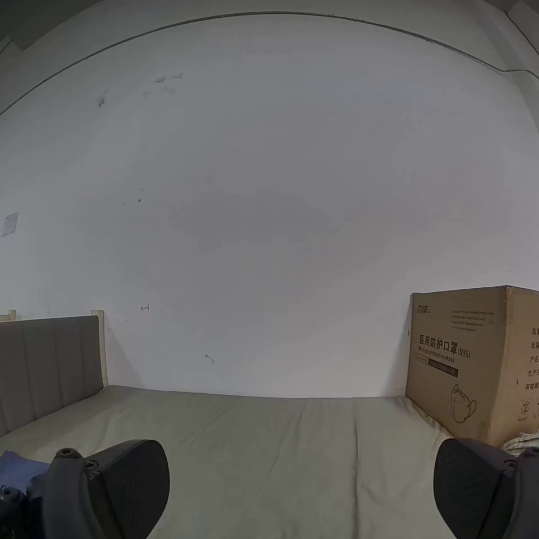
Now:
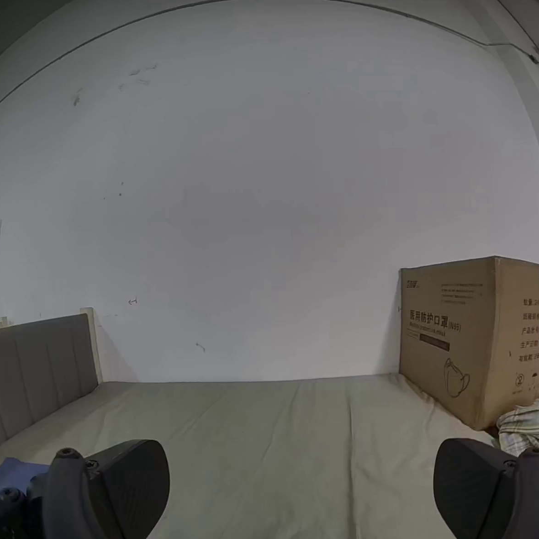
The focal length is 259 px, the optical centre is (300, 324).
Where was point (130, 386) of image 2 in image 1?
[135, 392]
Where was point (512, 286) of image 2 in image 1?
[522, 315]
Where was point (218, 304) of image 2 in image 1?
[230, 318]
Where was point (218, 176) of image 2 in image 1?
[238, 190]
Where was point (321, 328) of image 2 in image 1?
[331, 348]
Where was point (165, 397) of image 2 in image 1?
[171, 406]
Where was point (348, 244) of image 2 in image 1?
[362, 266]
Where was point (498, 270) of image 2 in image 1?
[509, 299]
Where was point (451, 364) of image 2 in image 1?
[458, 390]
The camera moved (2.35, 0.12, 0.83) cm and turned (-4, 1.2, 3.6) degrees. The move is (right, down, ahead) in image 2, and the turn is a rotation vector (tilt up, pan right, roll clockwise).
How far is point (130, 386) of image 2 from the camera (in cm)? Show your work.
Same point in image 1: (135, 392)
Lens distortion: too large to triangulate
Depth ≈ 102.0 cm
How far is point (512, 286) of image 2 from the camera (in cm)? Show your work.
Same point in image 1: (522, 315)
Lens distortion: too large to triangulate
Depth ≈ 55.4 cm
